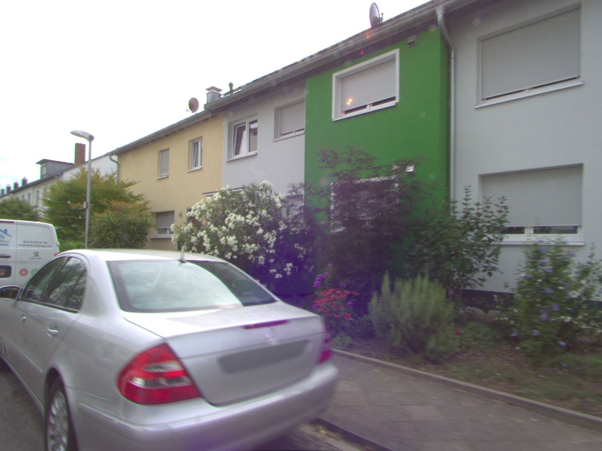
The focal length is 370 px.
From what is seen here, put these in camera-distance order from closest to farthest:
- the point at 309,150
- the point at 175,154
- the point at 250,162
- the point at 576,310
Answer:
the point at 576,310
the point at 309,150
the point at 250,162
the point at 175,154

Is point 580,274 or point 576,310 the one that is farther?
point 580,274

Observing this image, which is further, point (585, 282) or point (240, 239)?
point (240, 239)

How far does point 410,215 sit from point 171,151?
12.3 m

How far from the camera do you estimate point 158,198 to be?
16451 millimetres

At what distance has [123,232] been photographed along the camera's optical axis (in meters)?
10.8

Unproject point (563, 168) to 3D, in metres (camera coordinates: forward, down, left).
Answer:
(6.60, -0.96, -4.60)

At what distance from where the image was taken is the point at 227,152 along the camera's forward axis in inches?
515

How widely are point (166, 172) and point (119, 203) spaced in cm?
360

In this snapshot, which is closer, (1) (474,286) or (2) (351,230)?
(2) (351,230)

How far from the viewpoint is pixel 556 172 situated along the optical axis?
6.72m

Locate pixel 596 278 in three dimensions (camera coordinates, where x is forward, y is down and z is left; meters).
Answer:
(6.03, 0.82, -4.75)

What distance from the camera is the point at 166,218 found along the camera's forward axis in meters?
16.4

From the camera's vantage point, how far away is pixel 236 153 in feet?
43.6

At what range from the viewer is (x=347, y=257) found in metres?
6.51

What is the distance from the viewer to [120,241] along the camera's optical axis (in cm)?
1076

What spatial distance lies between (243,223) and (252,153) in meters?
6.50

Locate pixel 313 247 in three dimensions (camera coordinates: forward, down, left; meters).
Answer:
(7.69, 0.43, -0.27)

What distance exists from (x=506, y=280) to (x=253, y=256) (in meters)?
4.76

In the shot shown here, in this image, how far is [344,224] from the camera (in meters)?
6.69

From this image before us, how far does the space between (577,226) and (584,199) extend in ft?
1.52

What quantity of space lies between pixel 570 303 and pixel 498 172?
359 cm

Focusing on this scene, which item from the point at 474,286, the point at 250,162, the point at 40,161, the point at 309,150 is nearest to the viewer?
the point at 474,286
